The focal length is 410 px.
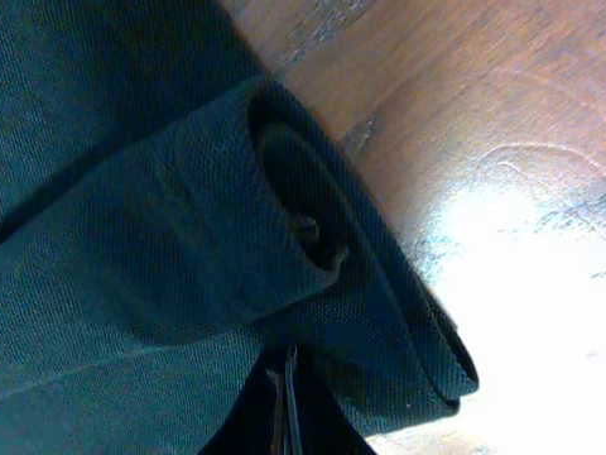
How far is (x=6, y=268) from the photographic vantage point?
95 millimetres

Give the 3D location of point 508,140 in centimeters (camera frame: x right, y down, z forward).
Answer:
(3.9, -1.7, 8.0)

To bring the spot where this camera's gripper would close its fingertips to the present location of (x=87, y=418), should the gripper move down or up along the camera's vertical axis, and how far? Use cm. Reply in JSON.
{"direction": "down", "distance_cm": 2.4}

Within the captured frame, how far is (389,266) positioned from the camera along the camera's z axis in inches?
3.49

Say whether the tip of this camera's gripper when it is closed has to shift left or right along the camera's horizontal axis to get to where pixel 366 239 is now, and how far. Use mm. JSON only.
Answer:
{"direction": "right", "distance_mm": 18}

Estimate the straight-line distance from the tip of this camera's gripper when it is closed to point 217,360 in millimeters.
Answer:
19

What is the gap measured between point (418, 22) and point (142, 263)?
73 millimetres

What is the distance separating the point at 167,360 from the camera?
10.7cm

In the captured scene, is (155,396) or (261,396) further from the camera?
(155,396)

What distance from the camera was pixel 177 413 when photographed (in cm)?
11.4

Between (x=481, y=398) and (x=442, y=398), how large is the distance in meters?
0.016

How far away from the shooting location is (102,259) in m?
0.090

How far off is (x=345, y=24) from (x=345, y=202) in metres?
0.033

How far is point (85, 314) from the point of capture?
95 mm

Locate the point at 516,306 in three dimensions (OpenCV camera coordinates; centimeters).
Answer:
(4.8, 1.8, 9.4)

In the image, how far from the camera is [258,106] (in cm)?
7.5

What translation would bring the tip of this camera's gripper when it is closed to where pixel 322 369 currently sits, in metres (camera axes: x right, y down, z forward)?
(0.010, -0.001, 0.003)

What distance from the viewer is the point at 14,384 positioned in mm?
107

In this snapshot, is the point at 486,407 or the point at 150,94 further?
the point at 486,407

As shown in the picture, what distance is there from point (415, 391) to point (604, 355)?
0.144ft

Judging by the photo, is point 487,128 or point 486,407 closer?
point 487,128

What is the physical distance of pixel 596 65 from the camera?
0.073 meters

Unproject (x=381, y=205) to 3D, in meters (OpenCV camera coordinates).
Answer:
(0.017, -0.005, 0.088)

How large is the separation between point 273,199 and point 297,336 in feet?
0.122

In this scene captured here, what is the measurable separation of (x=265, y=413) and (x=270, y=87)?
0.057 meters
